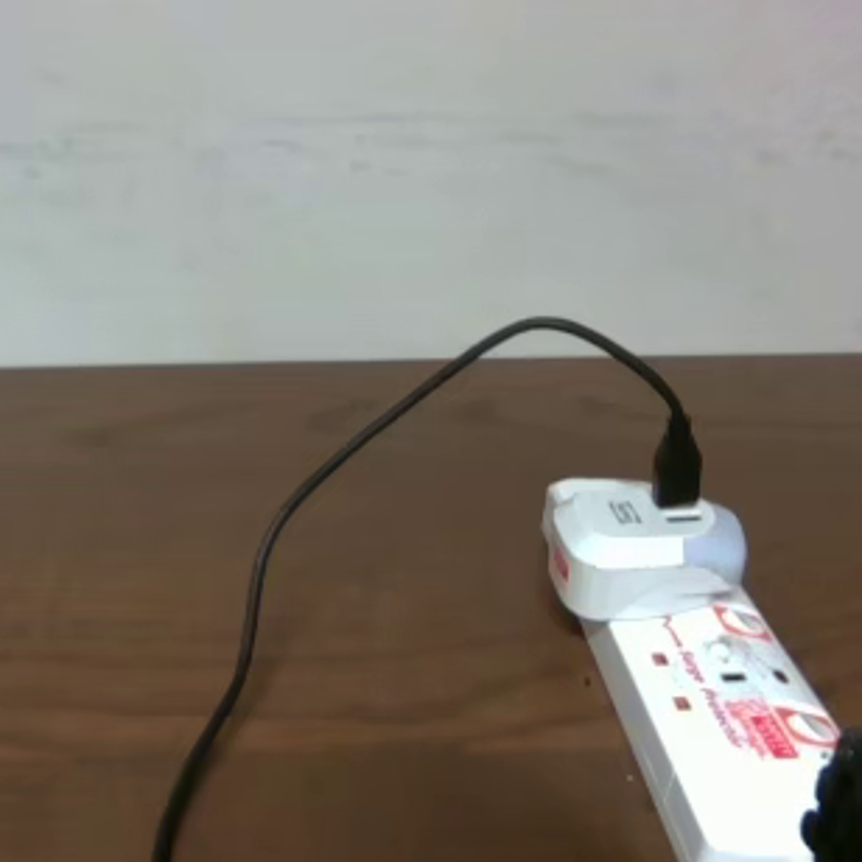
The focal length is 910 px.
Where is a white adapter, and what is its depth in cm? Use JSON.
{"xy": [729, 726], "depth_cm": 29.7}
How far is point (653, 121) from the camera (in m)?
0.547
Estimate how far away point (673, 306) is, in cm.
60.9
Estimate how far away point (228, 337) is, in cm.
61.5
